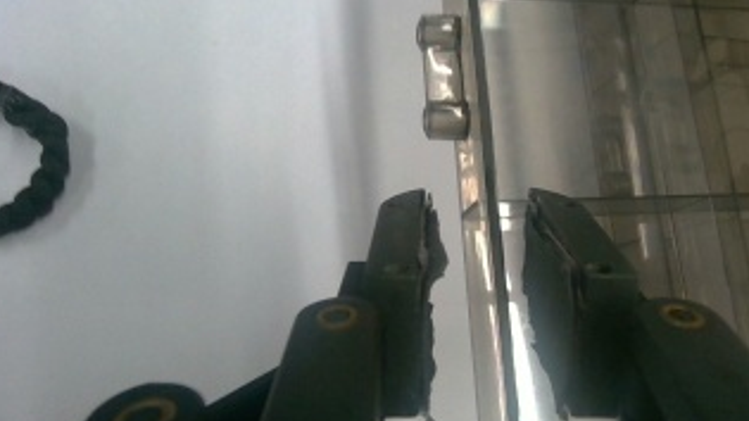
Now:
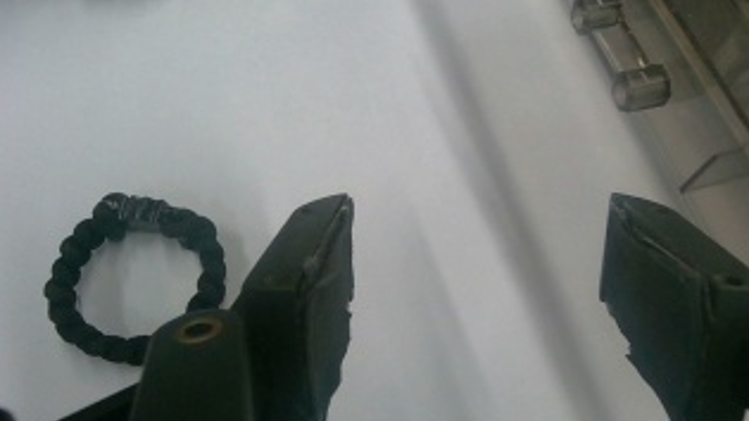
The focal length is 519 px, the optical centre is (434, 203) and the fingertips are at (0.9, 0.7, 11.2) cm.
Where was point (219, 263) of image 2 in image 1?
[61, 161]
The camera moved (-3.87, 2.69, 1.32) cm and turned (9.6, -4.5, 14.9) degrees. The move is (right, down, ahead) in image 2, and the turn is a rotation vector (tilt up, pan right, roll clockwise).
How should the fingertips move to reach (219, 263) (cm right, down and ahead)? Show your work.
Match in image 1: (61, 161)
Lens distortion: small
With the camera's turn undone = (61, 161) rotated by (-9.6, 4.5, -14.9) degrees = (127, 336)
Shift in x = 127 − 219 = -92 px
Pixels from centre = 127 − 434 = -307 px
Depth = (focal length × move right − pixels from centre × move ahead) ÷ shift = (519 × (-3.87) − (-307) × 1.32) ÷ (-92) = (-2008.53 − (-405.24)) ÷ (-92) = -1603.29 ÷ (-92) = 17.4 cm
Right of the camera = (x − centre x) × depth ÷ focal length = (219 − 434) × 17.4 ÷ 519 = -7.2 cm
Down from the camera = (y − centre y) × depth ÷ focal length = (263 − 203) × 17.4 ÷ 519 = 2.0 cm
Offset = (right, down, depth) − fingertips = (-7.2, 2.0, 17.4) − (0.9, 0.7, 11.2) = (-8.1, 1.3, 6.2) cm
Would closing now pinch that exact spot? no
